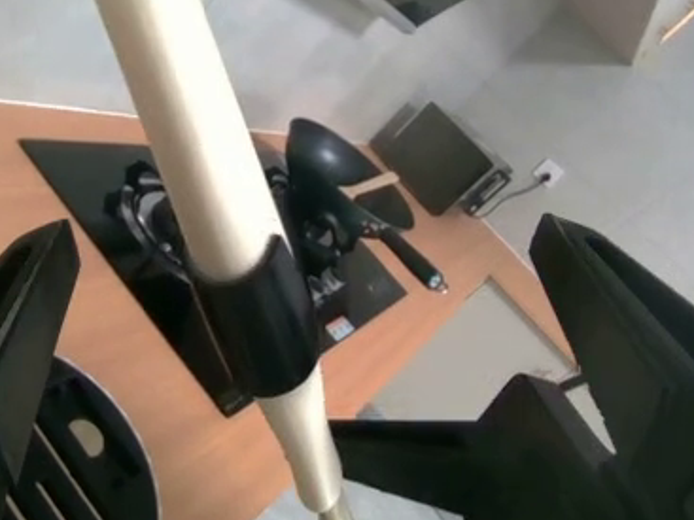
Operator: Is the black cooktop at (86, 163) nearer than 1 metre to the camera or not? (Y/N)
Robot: Y.
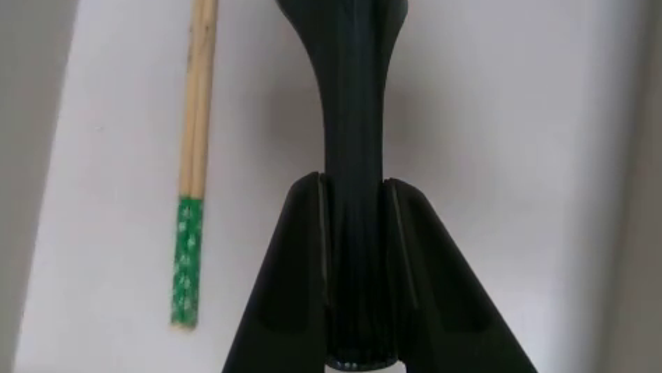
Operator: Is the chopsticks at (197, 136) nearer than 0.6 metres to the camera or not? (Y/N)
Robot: Y.
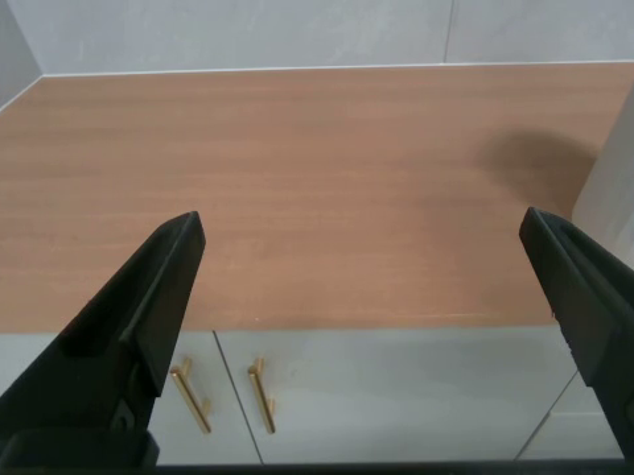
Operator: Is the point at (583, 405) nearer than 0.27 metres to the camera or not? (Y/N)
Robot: N.
